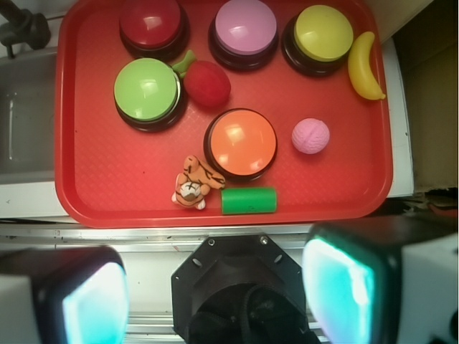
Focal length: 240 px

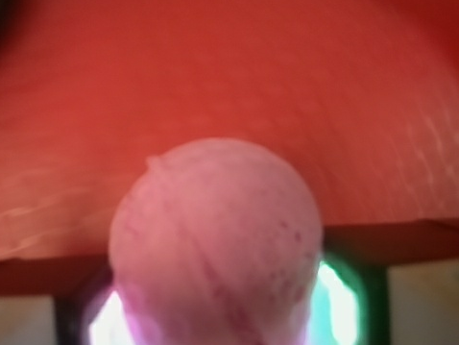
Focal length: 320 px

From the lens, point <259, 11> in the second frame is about ten centimetres away.
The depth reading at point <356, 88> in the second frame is ten centimetres.
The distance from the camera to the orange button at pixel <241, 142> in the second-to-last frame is twenty-six centimetres.
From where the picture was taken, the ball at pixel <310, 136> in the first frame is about twenty-five centimetres away.
